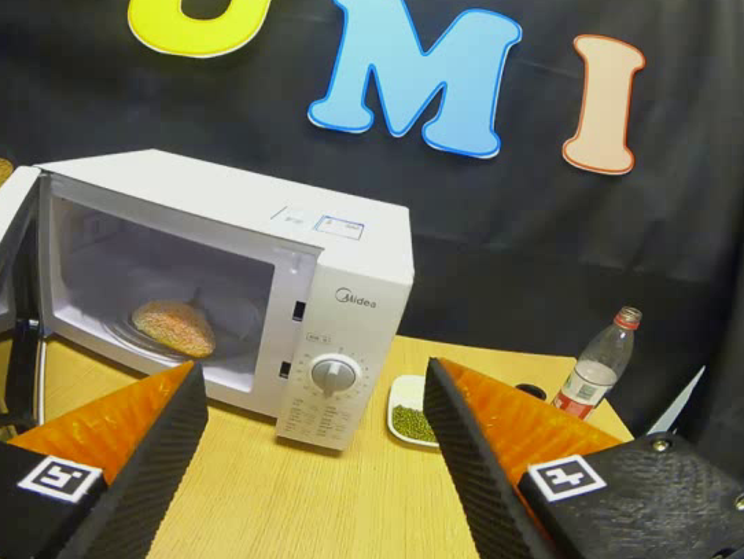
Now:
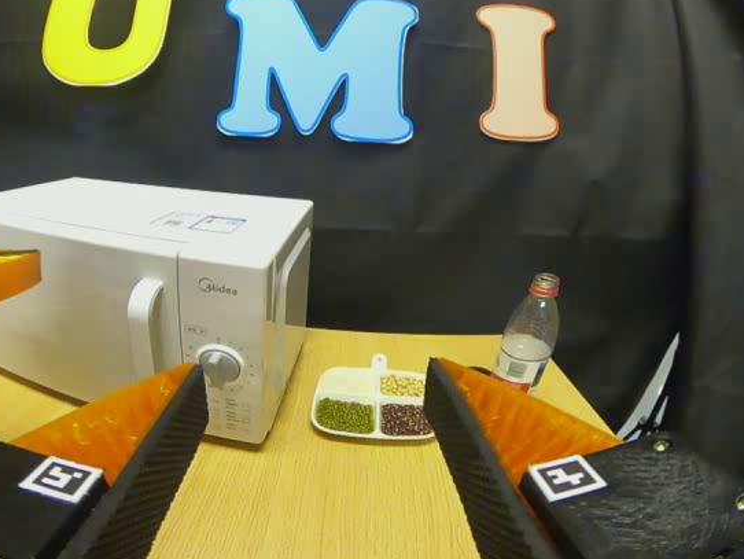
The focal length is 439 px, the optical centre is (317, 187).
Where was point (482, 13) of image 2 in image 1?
[580, 41]
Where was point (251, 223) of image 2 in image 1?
[369, 229]
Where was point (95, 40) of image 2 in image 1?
[189, 9]
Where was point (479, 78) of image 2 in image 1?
[568, 106]
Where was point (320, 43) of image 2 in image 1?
[423, 47]
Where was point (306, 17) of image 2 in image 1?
[413, 18]
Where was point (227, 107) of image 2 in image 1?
[320, 98]
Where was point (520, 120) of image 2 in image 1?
[600, 152]
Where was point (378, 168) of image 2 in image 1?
[460, 180]
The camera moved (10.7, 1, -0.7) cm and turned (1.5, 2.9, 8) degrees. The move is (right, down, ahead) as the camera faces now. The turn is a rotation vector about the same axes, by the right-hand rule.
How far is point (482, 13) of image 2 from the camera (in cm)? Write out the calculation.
In image 1: (580, 41)
Lens distortion: too large to triangulate
Depth by eye ≈ 71.9 cm
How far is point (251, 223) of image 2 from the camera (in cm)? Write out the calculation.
In image 1: (369, 229)
Lens distortion: small
Without the rotation = (369, 229) rotated by (-1.5, -2.9, -8) degrees = (353, 234)
Shift in x = 353 − 251 = 102 px
Pixels from centre = 353 − 317 = 36 px
Depth = (focal length × move right − pixels from centre × move ahead) ÷ shift = (439 × 10.7 − 36 × (-0.7)) ÷ 102 = (4697.3 − (-25.2)) ÷ 102 = 4722.5 ÷ 102 = 46.3 cm
